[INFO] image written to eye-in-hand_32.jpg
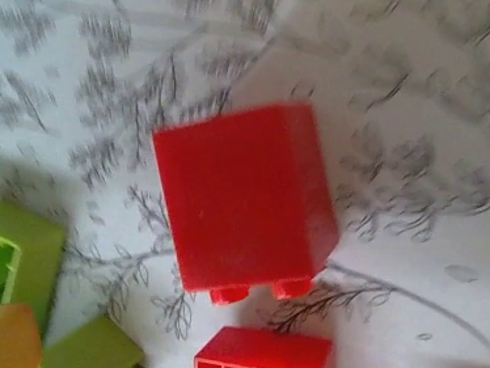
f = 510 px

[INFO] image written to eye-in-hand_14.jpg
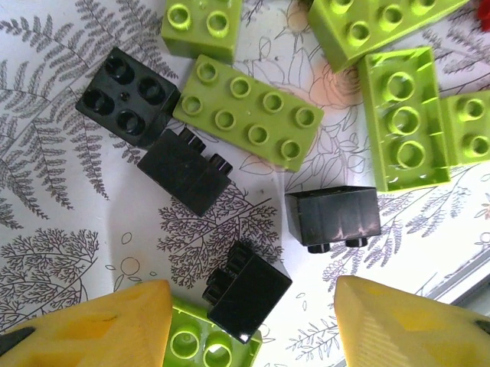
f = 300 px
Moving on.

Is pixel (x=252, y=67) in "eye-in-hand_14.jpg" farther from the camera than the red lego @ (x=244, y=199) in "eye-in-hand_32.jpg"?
Yes.

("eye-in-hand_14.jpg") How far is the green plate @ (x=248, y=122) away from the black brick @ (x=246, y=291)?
73 millimeters.

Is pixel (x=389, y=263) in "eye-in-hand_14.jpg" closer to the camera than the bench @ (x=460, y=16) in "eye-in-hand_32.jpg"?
No.

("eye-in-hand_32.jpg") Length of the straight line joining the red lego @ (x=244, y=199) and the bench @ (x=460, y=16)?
69 millimeters.

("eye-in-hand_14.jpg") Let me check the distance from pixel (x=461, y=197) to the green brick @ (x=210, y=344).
141 millimeters.

